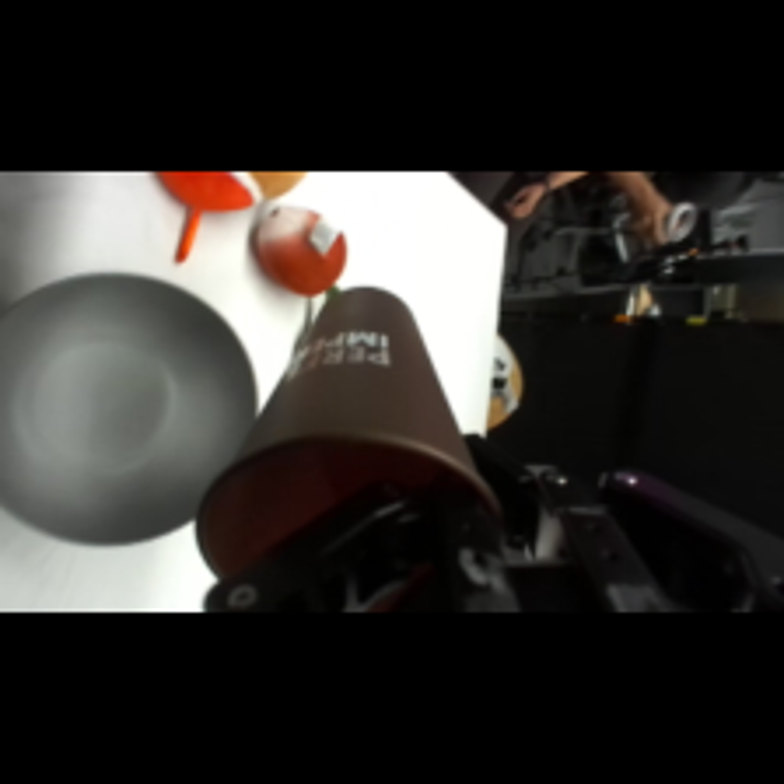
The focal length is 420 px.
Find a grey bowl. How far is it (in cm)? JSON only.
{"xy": [124, 397], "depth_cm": 31.8}
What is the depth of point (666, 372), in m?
1.068
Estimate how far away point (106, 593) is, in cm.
32.4
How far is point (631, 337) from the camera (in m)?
1.141
